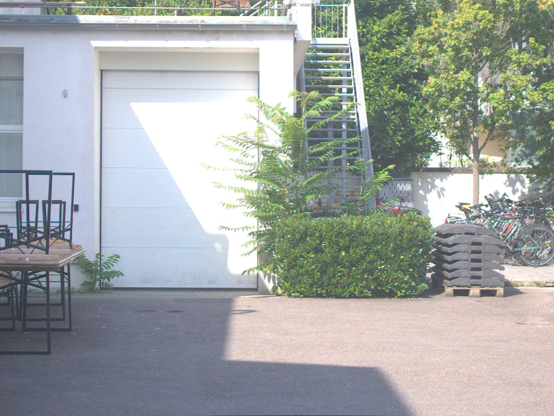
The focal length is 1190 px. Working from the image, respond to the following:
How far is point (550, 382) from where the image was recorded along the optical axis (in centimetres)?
923

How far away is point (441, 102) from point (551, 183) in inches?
133

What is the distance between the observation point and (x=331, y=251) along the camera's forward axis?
1573cm

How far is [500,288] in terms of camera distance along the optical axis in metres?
16.1

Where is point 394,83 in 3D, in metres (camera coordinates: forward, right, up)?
(28.16, 2.80, 2.94)

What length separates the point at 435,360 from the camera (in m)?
10.3

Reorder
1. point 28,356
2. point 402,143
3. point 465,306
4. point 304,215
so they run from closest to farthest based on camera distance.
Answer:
point 28,356, point 465,306, point 304,215, point 402,143

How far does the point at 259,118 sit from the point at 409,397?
880 centimetres

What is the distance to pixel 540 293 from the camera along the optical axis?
17156mm

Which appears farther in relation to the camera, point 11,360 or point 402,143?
point 402,143

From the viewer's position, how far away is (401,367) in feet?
31.7

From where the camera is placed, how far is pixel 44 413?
24.9 ft

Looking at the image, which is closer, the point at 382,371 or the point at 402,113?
the point at 382,371

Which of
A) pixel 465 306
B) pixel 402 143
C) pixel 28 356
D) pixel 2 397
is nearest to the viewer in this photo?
pixel 2 397

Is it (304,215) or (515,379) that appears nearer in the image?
(515,379)

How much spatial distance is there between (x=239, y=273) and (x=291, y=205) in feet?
6.14

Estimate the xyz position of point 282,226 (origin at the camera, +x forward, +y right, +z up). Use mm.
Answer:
(16801, 73, -263)

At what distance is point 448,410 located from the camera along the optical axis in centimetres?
793

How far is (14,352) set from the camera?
10391mm

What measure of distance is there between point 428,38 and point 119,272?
13.7 meters

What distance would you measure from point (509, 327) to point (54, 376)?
19.8 feet

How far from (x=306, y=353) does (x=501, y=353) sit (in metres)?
1.80

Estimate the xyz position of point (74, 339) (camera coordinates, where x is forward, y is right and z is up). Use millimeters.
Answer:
(11330, -1932, -1240)
